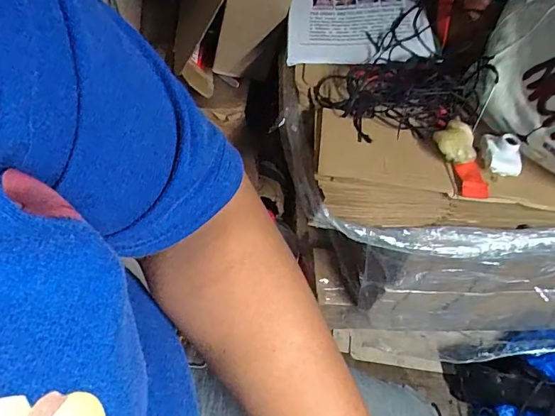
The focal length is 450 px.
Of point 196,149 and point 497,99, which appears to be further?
point 497,99

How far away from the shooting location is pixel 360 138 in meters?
0.43

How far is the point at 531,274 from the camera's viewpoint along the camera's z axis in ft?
1.46

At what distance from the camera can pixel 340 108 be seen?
0.45 meters

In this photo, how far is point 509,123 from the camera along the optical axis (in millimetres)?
412

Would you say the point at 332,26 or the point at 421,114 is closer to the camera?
the point at 421,114

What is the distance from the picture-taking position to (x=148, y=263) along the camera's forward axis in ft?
0.83

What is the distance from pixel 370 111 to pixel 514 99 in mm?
129

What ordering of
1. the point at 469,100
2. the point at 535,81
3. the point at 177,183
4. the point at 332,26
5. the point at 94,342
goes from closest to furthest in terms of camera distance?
1. the point at 94,342
2. the point at 177,183
3. the point at 535,81
4. the point at 469,100
5. the point at 332,26

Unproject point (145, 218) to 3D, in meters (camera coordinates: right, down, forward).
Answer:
(-0.063, 0.005, 0.212)

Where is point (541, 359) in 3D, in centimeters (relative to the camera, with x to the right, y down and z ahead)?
(40.5, 23.3, 68.8)

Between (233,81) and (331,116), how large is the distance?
0.638ft

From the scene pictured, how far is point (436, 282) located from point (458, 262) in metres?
0.06

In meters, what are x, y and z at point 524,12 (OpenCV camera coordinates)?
(0.226, -0.179, 0.409)

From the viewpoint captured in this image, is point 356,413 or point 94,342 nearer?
point 94,342

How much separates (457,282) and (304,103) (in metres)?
0.26

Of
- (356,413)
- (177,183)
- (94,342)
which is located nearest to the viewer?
(94,342)

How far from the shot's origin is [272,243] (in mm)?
250

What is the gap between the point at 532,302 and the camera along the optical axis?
21.12 inches

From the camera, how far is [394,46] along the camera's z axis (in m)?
0.47

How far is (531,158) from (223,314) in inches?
12.99

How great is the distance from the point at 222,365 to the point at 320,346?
57 mm

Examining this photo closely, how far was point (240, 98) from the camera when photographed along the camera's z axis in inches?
23.35
